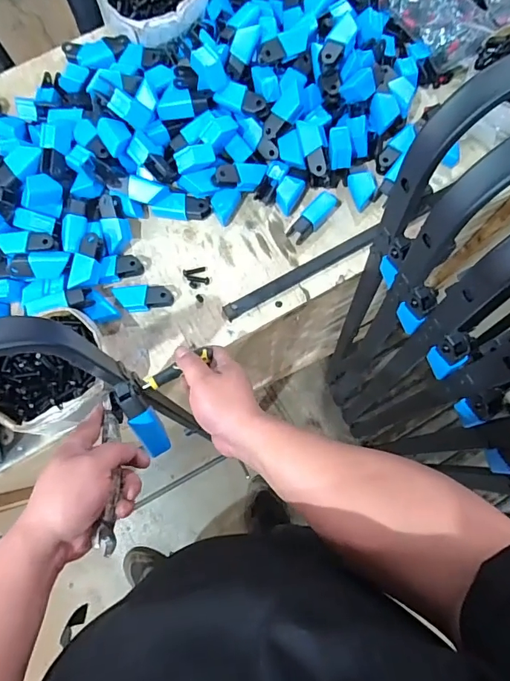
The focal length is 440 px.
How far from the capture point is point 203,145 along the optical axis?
2.097ft

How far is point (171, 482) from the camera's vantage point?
1328 millimetres

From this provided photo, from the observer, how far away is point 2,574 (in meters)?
0.335

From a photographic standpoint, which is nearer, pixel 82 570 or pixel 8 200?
pixel 8 200

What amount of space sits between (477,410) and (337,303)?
442 mm

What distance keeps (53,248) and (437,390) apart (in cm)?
57.7

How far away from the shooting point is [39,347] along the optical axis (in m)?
0.388

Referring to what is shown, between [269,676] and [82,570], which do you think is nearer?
[269,676]

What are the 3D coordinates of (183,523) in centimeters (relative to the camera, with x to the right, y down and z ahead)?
(-21.2, 54.7, 132.1)

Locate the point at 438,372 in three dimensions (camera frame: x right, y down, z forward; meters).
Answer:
(0.229, 0.040, 0.552)

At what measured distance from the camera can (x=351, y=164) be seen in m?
0.692

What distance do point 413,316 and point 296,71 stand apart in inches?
16.65

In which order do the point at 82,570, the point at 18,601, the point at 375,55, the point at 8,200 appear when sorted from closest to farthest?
1. the point at 18,601
2. the point at 8,200
3. the point at 375,55
4. the point at 82,570

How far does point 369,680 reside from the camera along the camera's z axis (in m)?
0.210

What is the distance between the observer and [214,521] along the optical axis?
1318mm

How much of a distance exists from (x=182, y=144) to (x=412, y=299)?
423mm

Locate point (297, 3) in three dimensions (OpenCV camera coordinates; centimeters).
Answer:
(7.1, -56.0, 73.3)

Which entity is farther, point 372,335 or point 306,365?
point 306,365

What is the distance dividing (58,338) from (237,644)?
28.3cm

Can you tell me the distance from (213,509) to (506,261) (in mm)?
1165

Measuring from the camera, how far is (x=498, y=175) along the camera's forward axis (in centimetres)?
36.3

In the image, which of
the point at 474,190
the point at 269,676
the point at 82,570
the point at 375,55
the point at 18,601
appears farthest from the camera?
the point at 82,570

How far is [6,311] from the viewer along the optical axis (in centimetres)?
66.7
